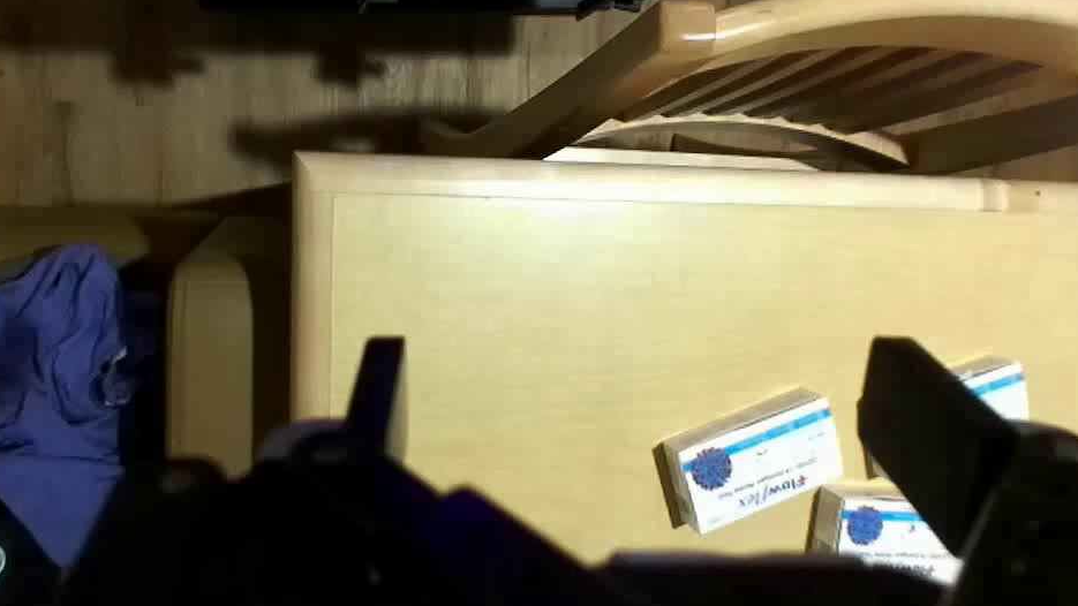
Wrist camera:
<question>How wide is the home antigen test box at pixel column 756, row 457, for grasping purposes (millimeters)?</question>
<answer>Maybe 71 mm.</answer>
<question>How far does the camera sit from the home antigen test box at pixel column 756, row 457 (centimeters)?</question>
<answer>Depth: 60.2 cm.</answer>
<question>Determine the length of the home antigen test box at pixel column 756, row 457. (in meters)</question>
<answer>0.127 m or so.</answer>
